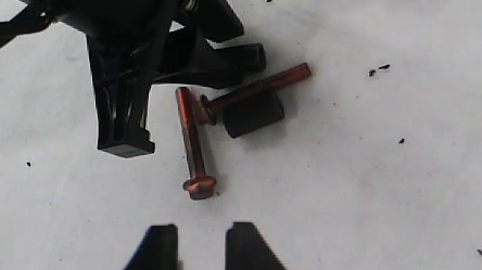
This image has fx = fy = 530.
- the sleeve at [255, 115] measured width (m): 0.02
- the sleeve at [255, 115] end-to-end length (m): 0.04
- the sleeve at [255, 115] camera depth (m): 0.30
